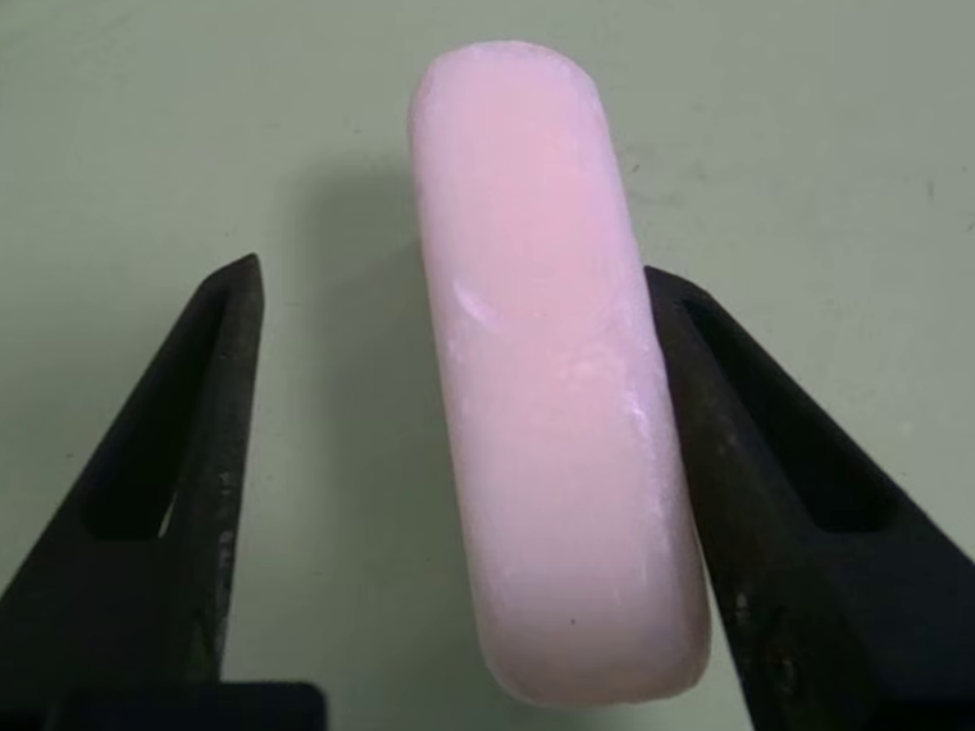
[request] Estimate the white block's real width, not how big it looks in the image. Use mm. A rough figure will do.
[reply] 26 mm
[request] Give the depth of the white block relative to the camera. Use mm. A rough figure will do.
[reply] 95 mm
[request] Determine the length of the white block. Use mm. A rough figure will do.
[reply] 82 mm
